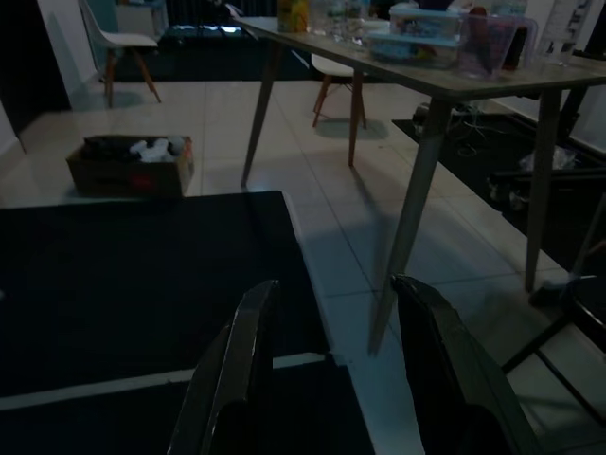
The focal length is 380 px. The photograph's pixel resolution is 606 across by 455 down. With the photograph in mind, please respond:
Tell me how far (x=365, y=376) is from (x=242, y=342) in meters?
1.012

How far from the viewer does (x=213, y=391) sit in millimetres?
72

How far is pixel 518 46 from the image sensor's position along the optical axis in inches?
30.00

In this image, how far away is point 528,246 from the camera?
1188 mm

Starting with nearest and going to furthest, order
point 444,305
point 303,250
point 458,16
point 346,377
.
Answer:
point 444,305 < point 458,16 < point 346,377 < point 303,250

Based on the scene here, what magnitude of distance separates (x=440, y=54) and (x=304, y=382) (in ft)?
2.662

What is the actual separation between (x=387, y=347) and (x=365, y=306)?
0.153 metres

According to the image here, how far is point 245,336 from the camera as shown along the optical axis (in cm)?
8.4

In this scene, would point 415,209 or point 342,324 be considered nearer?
point 415,209

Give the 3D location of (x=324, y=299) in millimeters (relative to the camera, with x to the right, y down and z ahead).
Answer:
(67, 236, 1218)

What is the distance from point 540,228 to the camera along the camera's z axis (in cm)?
113.5

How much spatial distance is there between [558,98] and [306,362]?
0.908m

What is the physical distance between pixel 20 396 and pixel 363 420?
0.793 metres

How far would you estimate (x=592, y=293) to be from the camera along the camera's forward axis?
73.5 cm

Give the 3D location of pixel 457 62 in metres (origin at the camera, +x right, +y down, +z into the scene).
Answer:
(0.305, -0.318, 0.760)

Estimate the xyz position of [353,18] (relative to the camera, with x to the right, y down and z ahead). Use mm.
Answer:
(137, -556, 1046)

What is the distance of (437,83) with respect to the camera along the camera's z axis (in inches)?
26.50

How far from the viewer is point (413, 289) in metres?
0.095

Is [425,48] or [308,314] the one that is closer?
[425,48]

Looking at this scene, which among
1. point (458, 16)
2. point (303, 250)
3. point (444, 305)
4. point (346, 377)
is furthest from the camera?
point (303, 250)

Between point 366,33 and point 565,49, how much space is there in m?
0.481

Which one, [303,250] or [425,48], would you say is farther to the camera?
[303,250]

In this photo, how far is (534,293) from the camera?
126.6cm
